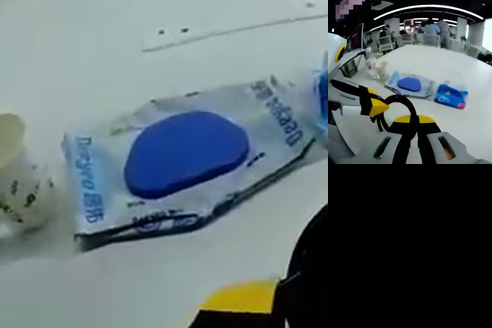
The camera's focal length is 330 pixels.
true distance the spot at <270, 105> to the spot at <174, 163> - 104 mm.
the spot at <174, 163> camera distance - 273 mm.
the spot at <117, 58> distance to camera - 418 mm.
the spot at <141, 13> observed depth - 494 mm.
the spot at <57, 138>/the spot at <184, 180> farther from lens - The spot at <57, 138>.
